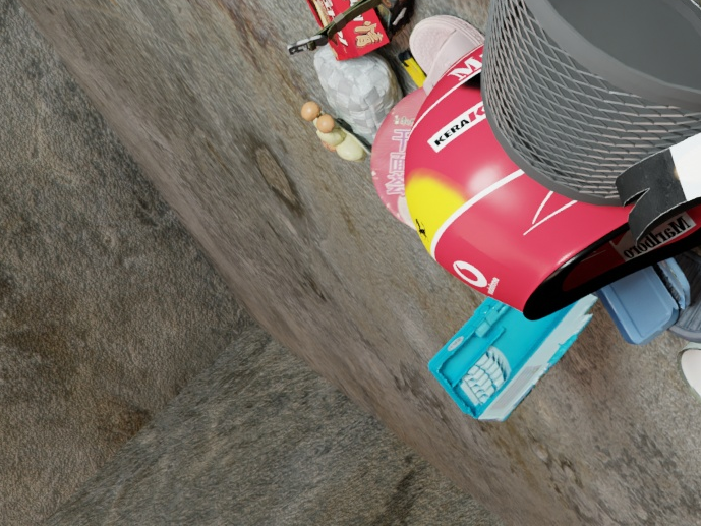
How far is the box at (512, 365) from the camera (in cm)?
113.1
